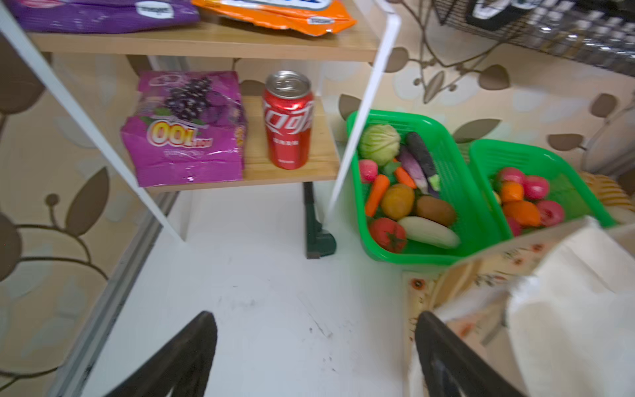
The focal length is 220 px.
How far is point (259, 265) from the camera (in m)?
0.421
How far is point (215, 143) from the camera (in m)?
0.285
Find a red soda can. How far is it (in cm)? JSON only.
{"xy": [287, 97], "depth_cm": 25.1}
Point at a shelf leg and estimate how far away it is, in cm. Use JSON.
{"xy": [60, 91], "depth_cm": 19.5}
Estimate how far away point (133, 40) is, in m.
0.174
